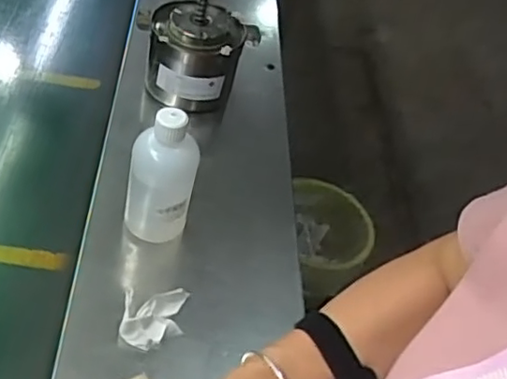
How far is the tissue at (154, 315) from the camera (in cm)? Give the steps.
Edges: (118, 332), (182, 332)
Real size ~ 7.0 cm
Apparent size = 182 - 118 = 64 px
Focal length ~ 620 px
Depth = focal length * real size / apparent size = 620 * 7.0 / 64 = 67.8 cm
